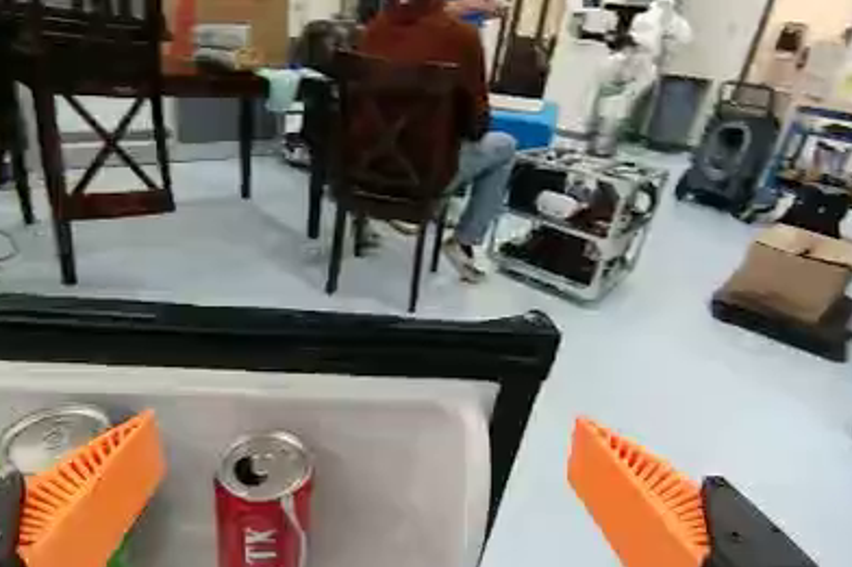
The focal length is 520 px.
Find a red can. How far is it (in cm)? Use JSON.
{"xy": [266, 520], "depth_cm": 27.6}
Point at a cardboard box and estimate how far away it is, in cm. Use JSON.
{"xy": [796, 279], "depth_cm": 223.9}
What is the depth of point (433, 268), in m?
2.45
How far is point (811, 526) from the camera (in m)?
1.28
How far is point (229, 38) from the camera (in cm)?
203.9
